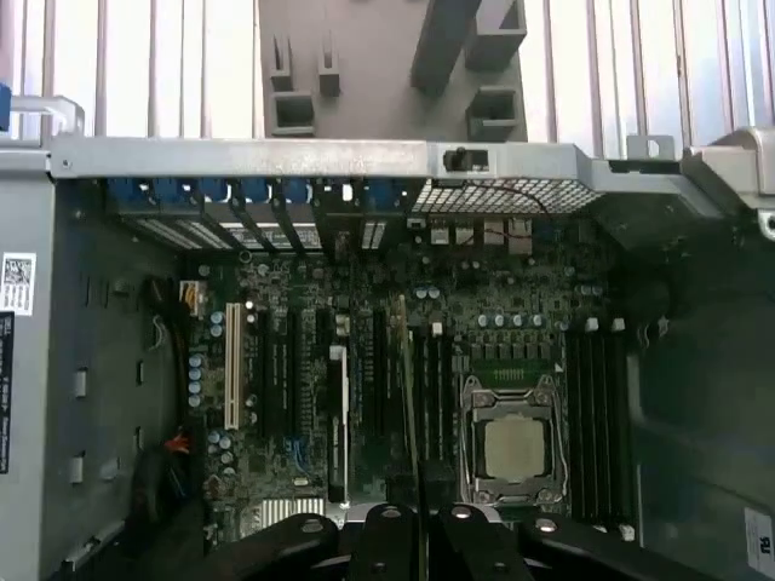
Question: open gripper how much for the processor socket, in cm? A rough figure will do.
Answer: 7 cm

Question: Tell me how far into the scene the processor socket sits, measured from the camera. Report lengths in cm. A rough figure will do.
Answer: 34 cm

